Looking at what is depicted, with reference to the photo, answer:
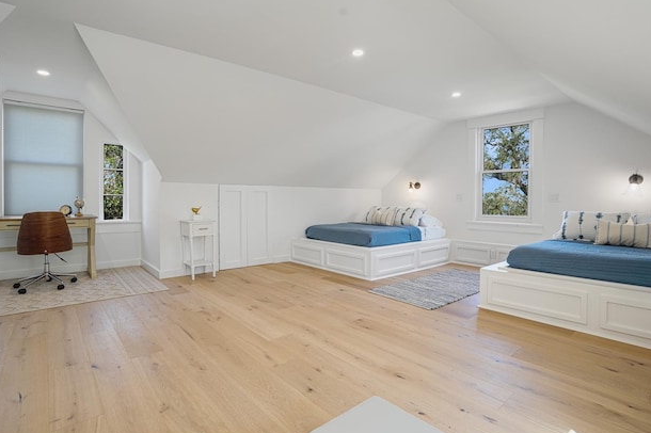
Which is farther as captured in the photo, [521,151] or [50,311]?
[521,151]

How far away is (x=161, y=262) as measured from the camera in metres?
4.50

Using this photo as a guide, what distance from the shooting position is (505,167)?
5471mm

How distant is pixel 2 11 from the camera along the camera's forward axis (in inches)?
95.2

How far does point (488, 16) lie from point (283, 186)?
4060 mm

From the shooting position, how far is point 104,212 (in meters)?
5.20

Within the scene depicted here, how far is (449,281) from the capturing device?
446cm

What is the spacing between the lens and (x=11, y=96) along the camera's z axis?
171 inches

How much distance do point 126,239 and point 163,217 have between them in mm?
1209

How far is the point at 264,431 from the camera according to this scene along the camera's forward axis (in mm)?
1566

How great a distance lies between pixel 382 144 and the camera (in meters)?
5.77

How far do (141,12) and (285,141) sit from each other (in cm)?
243

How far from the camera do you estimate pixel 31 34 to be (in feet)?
9.27

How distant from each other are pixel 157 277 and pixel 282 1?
3.71 m

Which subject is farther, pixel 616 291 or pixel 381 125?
pixel 381 125

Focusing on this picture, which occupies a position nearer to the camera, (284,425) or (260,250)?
(284,425)

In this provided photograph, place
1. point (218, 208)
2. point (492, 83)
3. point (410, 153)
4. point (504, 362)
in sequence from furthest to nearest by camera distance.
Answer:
point (410, 153)
point (218, 208)
point (492, 83)
point (504, 362)

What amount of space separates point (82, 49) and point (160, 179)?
175cm

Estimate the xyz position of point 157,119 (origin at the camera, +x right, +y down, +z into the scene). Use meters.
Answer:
(-1.79, -1.03, 3.63)

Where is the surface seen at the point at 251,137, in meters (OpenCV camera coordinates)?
(-0.95, -1.02, 4.40)

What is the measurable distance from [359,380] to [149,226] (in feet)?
13.2

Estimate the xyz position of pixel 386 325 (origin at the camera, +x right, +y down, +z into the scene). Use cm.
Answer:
(51, 91, 290)

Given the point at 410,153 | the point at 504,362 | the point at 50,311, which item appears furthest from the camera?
the point at 410,153
